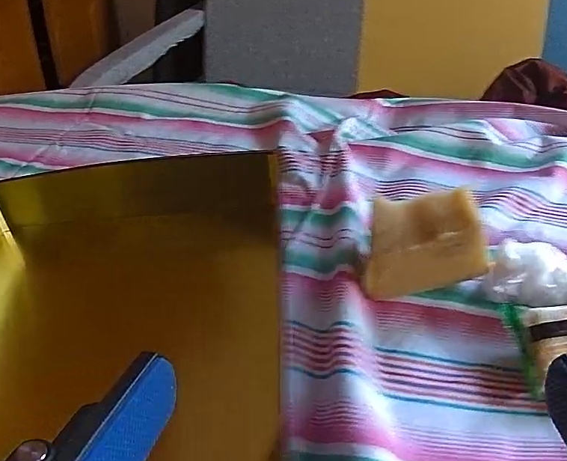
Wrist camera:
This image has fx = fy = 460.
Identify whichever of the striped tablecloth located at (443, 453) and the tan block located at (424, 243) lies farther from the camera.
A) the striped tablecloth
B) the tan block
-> B) the tan block
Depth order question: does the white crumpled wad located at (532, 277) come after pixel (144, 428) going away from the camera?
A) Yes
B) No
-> A) Yes
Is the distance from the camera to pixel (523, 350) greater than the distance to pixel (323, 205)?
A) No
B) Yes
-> A) No
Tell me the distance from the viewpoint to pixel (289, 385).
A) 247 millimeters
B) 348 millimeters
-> A) 247 millimeters
